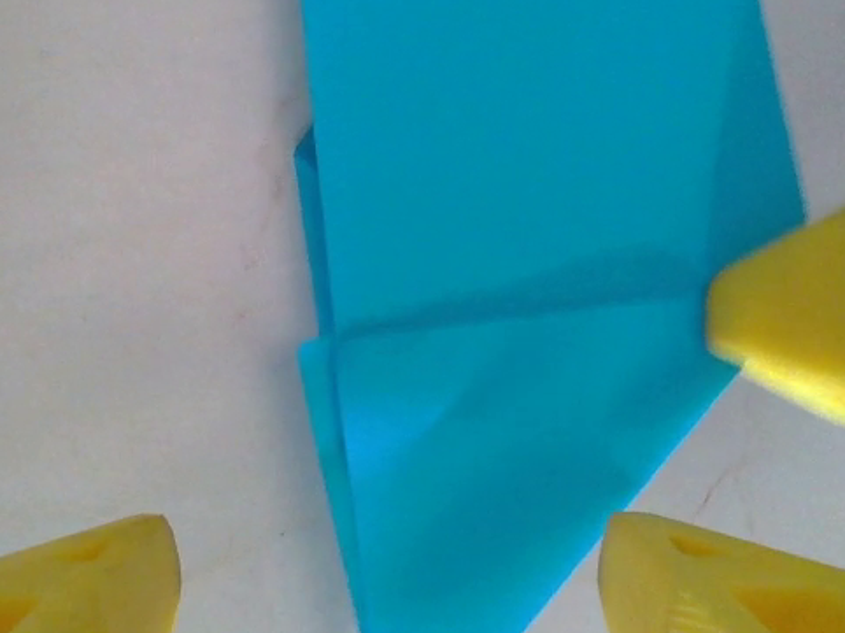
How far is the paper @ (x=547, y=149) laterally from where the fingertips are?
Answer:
34 mm to the right
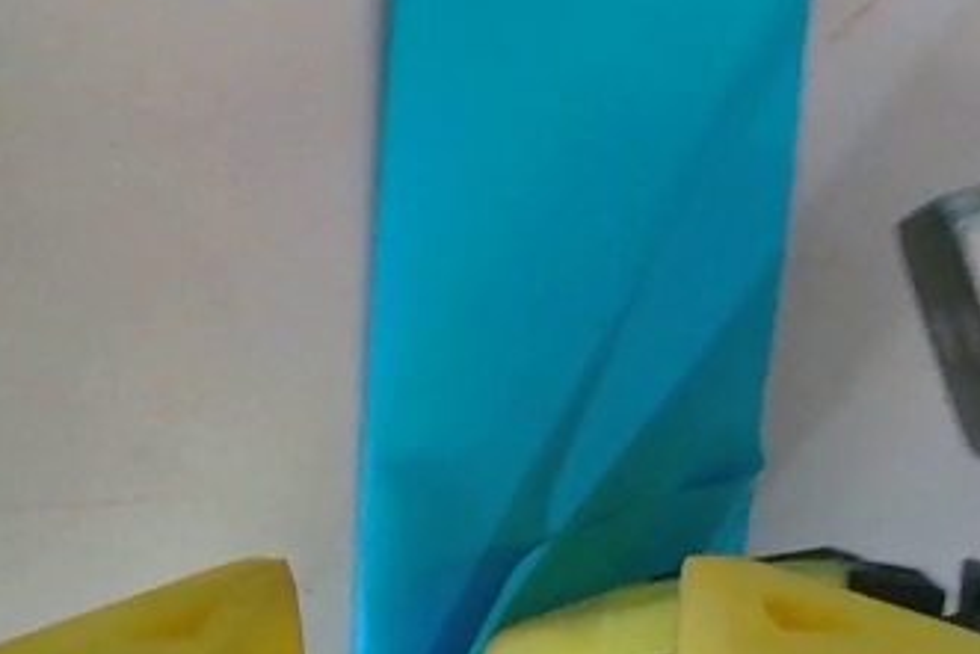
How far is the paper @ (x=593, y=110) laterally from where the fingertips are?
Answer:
18 mm to the right
